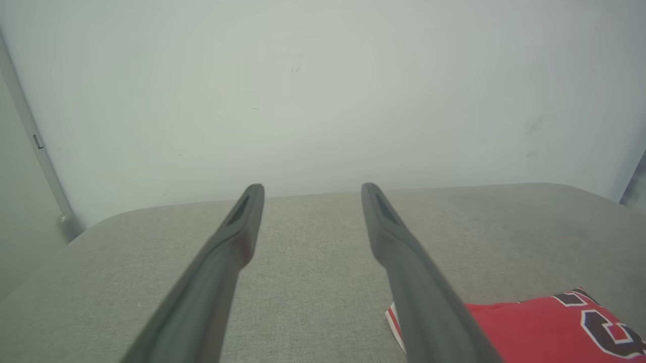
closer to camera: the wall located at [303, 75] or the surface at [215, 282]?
The nearer one is the surface at [215, 282].
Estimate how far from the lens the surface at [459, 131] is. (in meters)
Approximately 0.718 meters.
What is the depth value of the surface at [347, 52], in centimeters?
Estimated at 60.4 centimeters.
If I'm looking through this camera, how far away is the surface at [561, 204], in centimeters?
It's roughly 48.3 centimeters from the lens.
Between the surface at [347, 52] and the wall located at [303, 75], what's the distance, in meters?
They're about 0.123 meters apart.
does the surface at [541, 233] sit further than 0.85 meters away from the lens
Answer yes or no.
no
